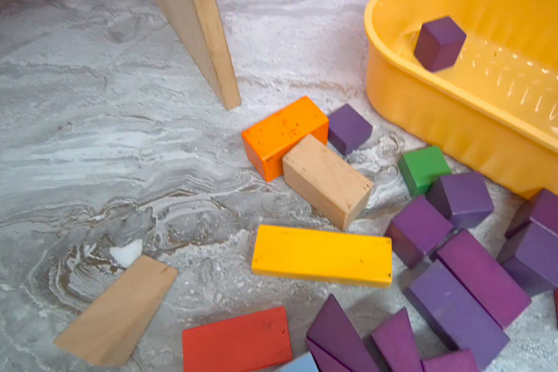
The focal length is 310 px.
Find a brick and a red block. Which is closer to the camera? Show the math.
Brick: at (418, 229), depth: about 19.8 cm
Red block: at (234, 346), depth: about 17.7 cm
Compare the depths: 17.7 < 19.8
Answer: red block
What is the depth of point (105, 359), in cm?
16.7
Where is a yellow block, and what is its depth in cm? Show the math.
Position in the image: (341, 258)
Edges: (254, 249), (391, 263)
Apparent size = sqrt((391 - 254)^2 + (263 - 249)^2) = 138 px
Actual size: about 9.0 cm
Depth = focal length * actual size / apparent size = 310 * 9.0 / 138 = 20.2 cm
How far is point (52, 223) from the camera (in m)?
0.220
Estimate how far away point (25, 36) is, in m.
0.295
